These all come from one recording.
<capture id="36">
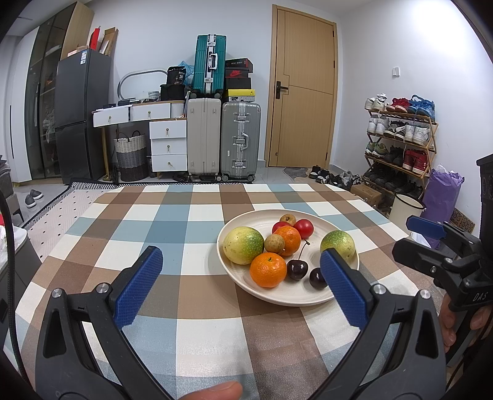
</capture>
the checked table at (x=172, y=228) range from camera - 353 mm
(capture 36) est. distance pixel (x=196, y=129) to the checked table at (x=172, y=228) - 1630 mm
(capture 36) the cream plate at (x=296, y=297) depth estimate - 213 mm
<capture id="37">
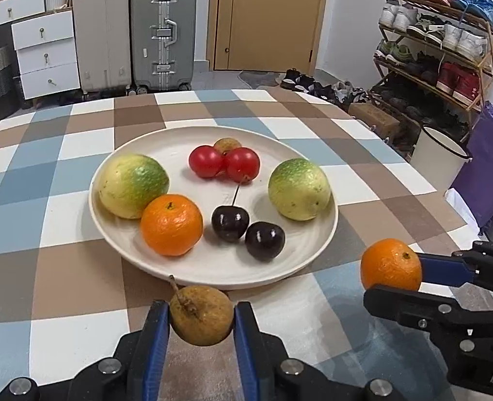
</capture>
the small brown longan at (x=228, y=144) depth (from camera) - 322 mm
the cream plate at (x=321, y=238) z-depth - 247 mm
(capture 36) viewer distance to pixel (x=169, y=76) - 1593 mm
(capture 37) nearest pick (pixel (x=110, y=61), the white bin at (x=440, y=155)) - The white bin at (x=440, y=155)
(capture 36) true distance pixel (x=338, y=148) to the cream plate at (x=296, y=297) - 2820 mm
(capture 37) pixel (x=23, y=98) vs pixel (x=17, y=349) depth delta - 1428 mm
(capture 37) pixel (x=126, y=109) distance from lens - 452 mm
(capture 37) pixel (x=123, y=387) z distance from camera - 65 mm
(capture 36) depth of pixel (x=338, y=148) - 2532 mm
